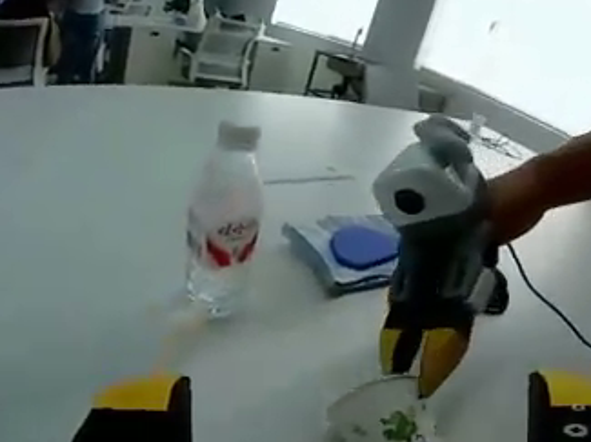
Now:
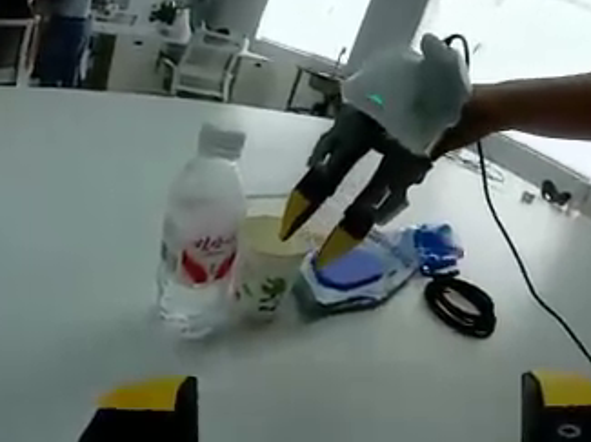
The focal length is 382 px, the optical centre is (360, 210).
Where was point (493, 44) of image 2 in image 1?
[510, 20]
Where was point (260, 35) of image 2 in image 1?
[276, 19]
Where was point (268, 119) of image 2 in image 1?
[286, 105]
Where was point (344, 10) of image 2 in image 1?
out of view
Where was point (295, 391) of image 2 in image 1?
[313, 366]
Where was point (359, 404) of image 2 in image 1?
[373, 377]
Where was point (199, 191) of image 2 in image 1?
[219, 183]
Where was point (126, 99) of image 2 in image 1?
[145, 91]
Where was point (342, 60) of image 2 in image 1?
[359, 42]
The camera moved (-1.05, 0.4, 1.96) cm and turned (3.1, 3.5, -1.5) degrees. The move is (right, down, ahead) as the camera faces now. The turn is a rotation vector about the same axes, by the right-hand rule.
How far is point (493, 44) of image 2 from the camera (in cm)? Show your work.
Same point in image 1: (510, 20)
Lens distortion: too large to triangulate
Depth ≈ 256.4 cm
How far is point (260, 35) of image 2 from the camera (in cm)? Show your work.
Same point in image 1: (276, 19)
Lens distortion: too large to triangulate
Depth ≈ 434.3 cm
